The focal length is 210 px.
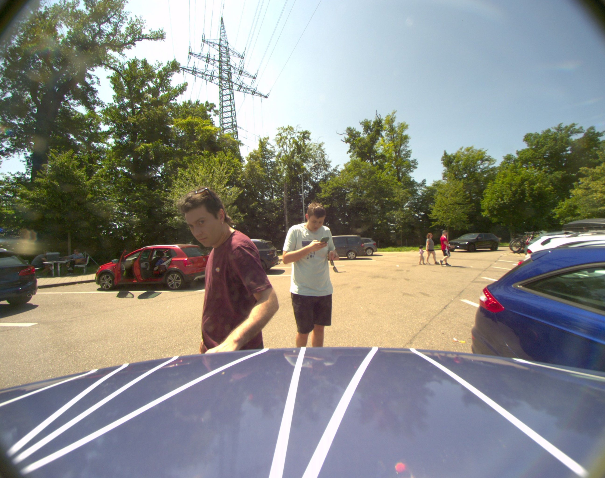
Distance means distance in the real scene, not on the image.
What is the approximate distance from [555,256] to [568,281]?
10.3 ft

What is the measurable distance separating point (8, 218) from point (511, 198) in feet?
149

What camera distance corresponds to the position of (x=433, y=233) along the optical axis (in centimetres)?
3452

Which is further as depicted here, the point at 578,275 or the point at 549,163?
the point at 549,163

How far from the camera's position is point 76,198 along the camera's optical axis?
12045mm

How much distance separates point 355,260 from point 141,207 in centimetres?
1946

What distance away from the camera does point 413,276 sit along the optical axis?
8.58m

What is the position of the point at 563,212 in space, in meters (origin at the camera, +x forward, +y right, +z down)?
(30.28, 36.96, -4.08)

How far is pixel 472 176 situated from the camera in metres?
38.4

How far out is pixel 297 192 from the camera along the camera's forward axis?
1141 inches

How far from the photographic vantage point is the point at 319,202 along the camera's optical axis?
2663 cm

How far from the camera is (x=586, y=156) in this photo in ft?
143

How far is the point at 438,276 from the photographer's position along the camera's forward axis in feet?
27.8

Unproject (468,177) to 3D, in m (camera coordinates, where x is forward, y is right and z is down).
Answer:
(37.39, 28.97, -11.23)

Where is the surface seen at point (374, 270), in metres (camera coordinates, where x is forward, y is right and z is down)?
(10.51, 3.51, 1.42)

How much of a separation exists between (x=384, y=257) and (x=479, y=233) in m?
33.8

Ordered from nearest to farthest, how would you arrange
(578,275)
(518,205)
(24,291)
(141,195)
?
1. (578,275)
2. (24,291)
3. (141,195)
4. (518,205)

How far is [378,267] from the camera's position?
1148 cm

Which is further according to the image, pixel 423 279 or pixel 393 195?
pixel 393 195

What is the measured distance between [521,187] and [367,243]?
828 inches

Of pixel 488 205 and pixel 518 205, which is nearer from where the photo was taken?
pixel 518 205

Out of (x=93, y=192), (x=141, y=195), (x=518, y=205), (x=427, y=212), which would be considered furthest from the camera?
(x=427, y=212)

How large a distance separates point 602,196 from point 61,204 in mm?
32985
